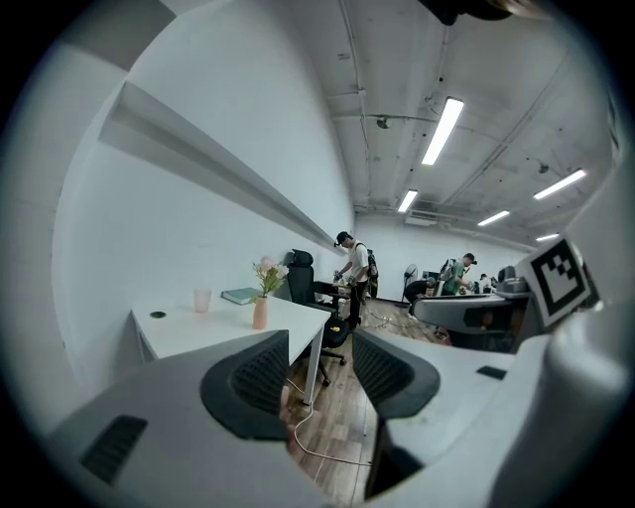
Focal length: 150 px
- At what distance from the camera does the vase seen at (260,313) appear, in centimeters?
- It's about 53.8 centimeters away.
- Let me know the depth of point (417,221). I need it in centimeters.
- Estimated at 441.0 centimeters.
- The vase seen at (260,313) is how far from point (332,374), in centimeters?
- ~121.3 centimeters
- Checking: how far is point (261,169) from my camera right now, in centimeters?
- 76.2 centimeters or so.
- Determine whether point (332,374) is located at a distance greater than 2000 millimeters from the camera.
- no
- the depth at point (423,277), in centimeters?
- The camera is 397.1 centimeters from point (423,277).
